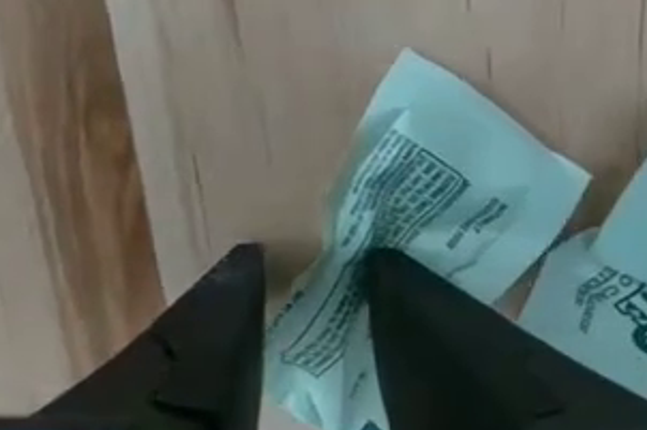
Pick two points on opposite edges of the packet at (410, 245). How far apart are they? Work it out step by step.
True span ≈ 5.7 cm
Endpoints: (296, 417), (500, 111)
Span in pixels = √((500 - 296)² + (417 - 111)²) = 368 px
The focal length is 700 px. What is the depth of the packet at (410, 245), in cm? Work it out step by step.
Distance from the camera = focal length × true span / span in pixels = 700 × 5.7 / 368 = 10.8 cm
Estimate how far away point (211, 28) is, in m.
0.101
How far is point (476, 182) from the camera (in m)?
0.102
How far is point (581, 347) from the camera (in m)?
0.113
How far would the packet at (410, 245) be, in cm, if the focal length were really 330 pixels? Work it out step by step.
Distance from the camera = focal length × true span / span in pixels = 330 × 5.7 / 368 = 5.1 cm
